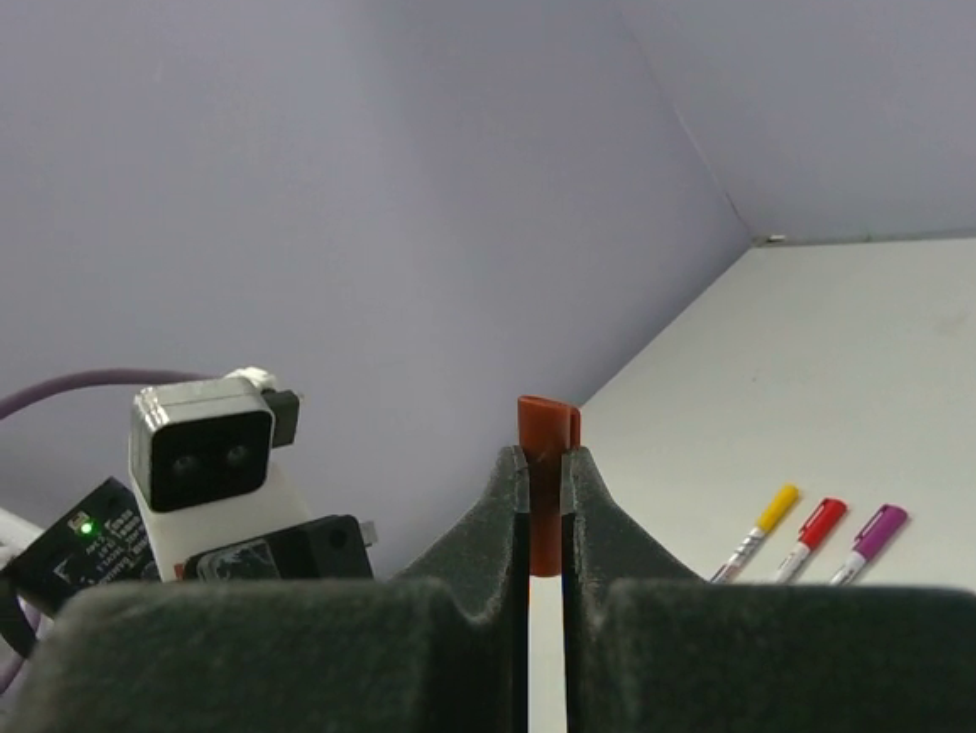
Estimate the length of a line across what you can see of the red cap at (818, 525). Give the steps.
True span ≈ 4.0 cm
Edge pixels: (803, 544), (839, 499)
Span in pixels = √((839 − 803)² + (544 − 499)²) = 58 px
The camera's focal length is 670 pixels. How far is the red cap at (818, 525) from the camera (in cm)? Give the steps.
Distance = focal length × true span ÷ span in pixels = 670 × 4.0 ÷ 58 = 46.2 cm
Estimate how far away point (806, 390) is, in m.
0.58
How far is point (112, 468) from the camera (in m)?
0.69
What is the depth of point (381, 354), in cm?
76.9
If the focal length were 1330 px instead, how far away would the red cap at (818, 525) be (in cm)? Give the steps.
Distance = focal length × true span ÷ span in pixels = 1330 × 4.0 ÷ 58 = 91.7 cm
